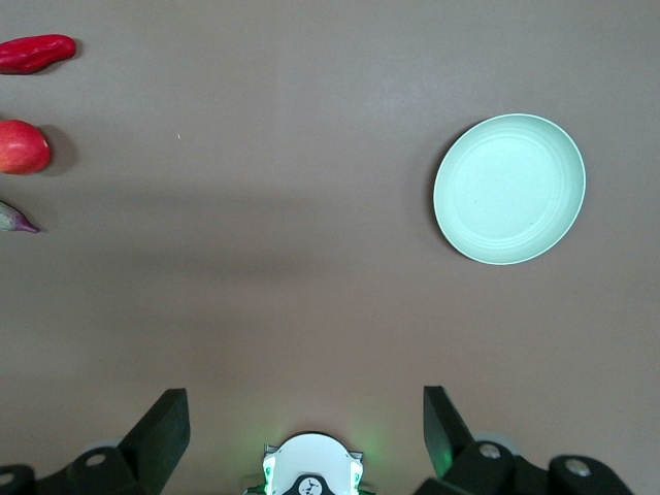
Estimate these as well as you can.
the point at 506,127 → the green plate near 507,188 length: 9.1cm.
the green plate near 507,188 distance to camera: 61.2cm.
lens-to-point at 319,116 distance: 58.9cm.
the point at 506,127/the point at 319,402 closer to camera: The point at 506,127.
the point at 568,195 depth (from camera): 60.6cm.
the point at 568,195 to the point at 319,402 straight line: 54.1cm.
the point at 360,135 depth from viewpoint: 59.6cm.
the point at 559,301 camera range: 66.4cm.
